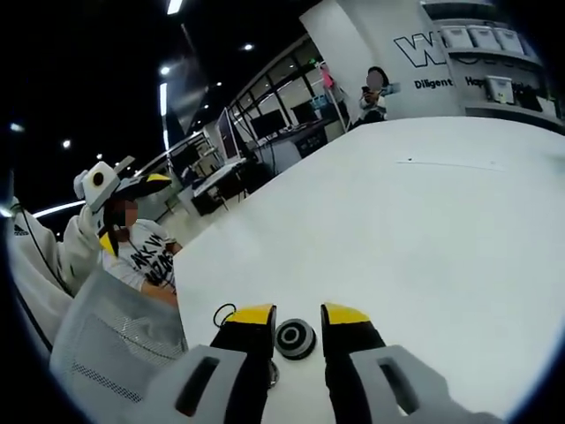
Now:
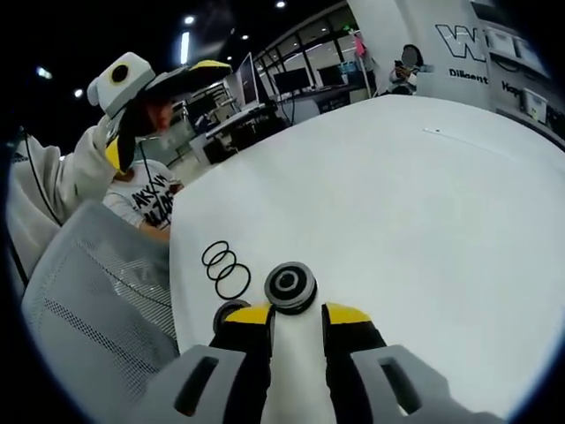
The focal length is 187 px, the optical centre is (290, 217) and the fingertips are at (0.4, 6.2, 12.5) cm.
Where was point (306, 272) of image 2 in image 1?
[306, 327]
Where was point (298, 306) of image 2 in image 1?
[301, 354]
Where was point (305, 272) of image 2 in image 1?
[304, 327]
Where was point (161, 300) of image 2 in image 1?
[172, 356]
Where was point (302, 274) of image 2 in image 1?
[302, 329]
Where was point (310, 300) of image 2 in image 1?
[310, 348]
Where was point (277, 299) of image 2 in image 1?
[283, 348]
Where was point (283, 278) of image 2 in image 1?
[287, 333]
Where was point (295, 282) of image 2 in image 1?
[297, 335]
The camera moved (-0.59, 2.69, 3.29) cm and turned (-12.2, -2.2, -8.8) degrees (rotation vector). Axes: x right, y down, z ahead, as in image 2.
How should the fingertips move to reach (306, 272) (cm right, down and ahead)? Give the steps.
In image 1: (306, 327)
Lens distortion: too large to triangulate
Estimated depth ~ 14.3 cm
Right of the camera ~ 1.3 cm
Down from the camera ~ 4.4 cm
Offset = (right, down, depth) - fingertips = (1.3, 4.4, 14.3) - (0.4, 6.2, 12.5) = (0.9, -1.8, 1.8) cm
Between the fingers? no
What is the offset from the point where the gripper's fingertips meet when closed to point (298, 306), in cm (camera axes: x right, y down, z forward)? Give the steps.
In image 1: (301, 354)
Lens distortion: too large to triangulate
Estimated depth ~ 13.1 cm
Right of the camera ~ 0.6 cm
Down from the camera ~ 6.8 cm
Offset = (right, down, depth) - fingertips = (0.6, 6.8, 13.1) - (0.4, 6.2, 12.5) = (0.2, 0.6, 0.6) cm
Between the fingers? maybe
